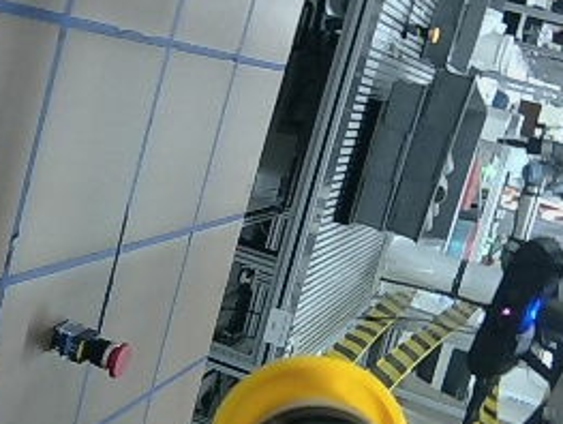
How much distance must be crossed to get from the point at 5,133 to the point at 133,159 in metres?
0.280

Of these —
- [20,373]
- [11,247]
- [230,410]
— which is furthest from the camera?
[20,373]

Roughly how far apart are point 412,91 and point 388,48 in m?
0.114

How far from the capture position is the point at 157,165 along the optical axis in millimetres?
1171

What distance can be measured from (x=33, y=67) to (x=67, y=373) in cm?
39.8

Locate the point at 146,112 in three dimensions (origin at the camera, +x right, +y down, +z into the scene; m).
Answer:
(-0.148, -0.109, 1.087)

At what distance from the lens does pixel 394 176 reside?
7.633 ft

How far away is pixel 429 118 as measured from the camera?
7.585ft

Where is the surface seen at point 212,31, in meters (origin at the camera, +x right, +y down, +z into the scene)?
(-0.083, -0.220, 1.206)

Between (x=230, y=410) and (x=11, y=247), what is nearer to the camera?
(x=230, y=410)

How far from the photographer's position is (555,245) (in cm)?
56.0

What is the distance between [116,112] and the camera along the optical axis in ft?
3.328

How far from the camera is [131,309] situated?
1.225 m

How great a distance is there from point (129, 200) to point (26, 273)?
213mm

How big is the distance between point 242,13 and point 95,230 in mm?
392

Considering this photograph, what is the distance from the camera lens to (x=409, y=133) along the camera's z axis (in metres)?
2.306

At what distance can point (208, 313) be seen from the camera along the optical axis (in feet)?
5.150

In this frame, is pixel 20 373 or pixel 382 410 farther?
pixel 20 373

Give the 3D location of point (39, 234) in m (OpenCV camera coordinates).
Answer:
(-0.229, 0.021, 0.932)

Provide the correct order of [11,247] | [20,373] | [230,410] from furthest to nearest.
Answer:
[20,373] → [11,247] → [230,410]

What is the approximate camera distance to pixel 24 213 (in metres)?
0.893

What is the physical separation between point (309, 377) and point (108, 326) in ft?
3.325

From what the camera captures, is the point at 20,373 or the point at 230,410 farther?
the point at 20,373
